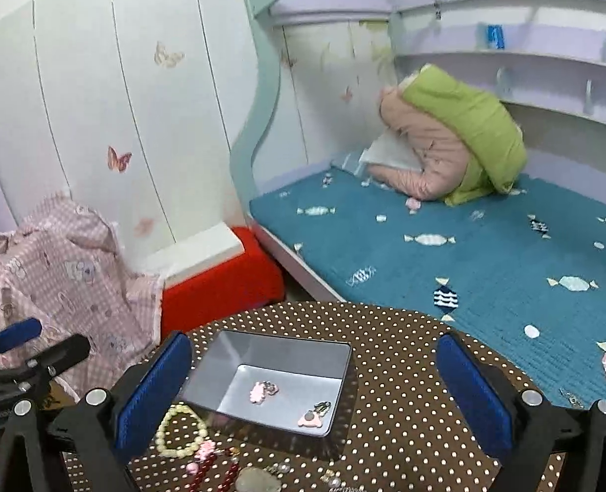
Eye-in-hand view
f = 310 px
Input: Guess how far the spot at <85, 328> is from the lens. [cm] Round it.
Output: I'd estimate 78 centimetres.
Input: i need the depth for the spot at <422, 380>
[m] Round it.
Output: Somewhere near 0.28 metres.
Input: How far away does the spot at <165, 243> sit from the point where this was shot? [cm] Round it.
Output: Maybe 141 centimetres.
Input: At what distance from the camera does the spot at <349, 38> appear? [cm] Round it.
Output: Looks like 140 centimetres.
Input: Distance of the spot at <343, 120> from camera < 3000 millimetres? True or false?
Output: True.
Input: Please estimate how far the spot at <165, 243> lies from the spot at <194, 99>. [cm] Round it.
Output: Approximately 70 centimetres.
